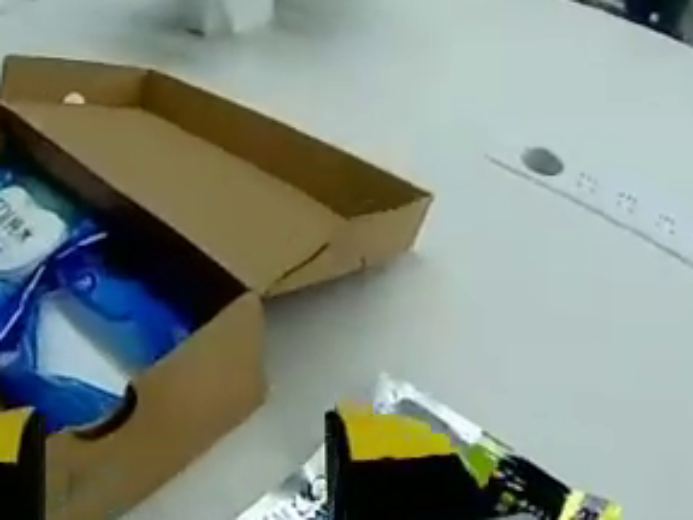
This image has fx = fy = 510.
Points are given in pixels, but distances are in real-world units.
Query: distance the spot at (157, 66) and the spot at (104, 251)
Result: around 38.0 centimeters
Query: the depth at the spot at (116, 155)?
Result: around 29.7 centimeters
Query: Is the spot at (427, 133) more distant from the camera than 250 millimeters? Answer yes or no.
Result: yes
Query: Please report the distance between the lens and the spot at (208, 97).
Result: around 39.3 centimeters
